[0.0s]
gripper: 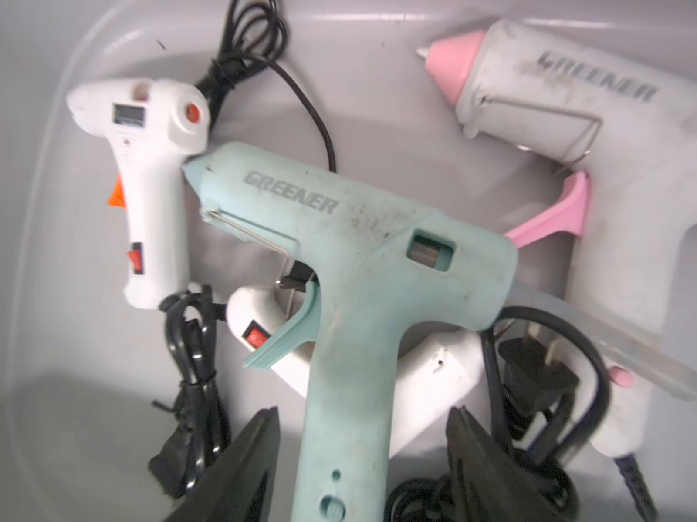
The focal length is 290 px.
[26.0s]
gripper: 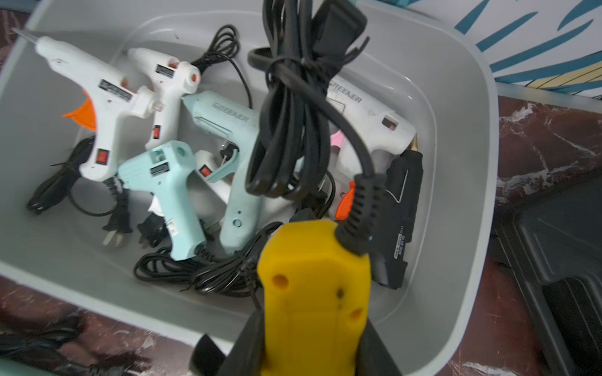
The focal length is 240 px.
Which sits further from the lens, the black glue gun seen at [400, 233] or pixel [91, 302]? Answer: black glue gun seen at [400, 233]
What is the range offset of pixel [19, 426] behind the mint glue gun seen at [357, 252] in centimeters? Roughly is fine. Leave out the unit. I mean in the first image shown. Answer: 7
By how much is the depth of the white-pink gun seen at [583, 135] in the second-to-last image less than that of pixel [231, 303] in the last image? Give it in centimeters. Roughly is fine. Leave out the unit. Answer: 13
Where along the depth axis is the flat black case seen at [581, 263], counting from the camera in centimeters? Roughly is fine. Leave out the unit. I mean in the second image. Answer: 23
